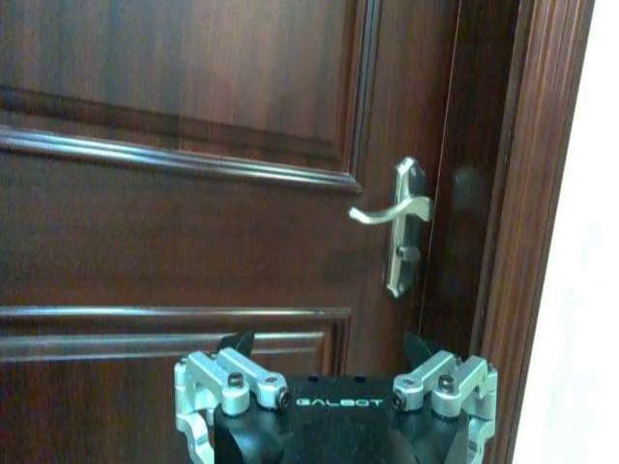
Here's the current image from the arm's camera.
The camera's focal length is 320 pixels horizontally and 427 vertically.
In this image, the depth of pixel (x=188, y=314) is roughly 377 mm.
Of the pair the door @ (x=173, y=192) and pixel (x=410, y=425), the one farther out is the door @ (x=173, y=192).
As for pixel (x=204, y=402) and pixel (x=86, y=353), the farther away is pixel (x=86, y=353).
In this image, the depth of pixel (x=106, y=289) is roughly 347 mm.
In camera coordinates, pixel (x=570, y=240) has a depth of 414 mm.
